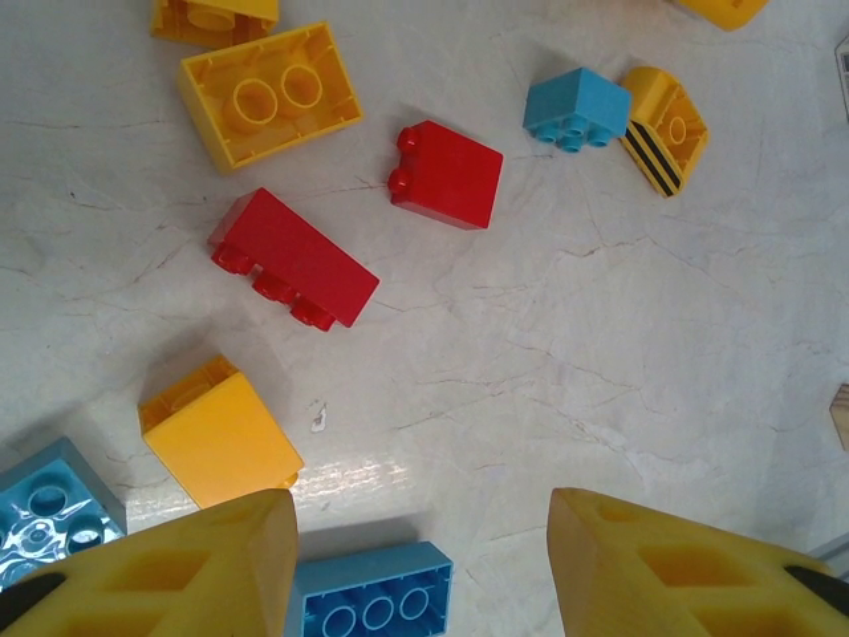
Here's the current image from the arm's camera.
To tow the yellow-orange lego at (210,430) toward the nearer side edge of the picture, do you pull it right?
no

Which way would a fan aimed from the yellow-orange lego at (210,430) at the blue brick at (388,591) push the air, right or left as seen by the camera?
right

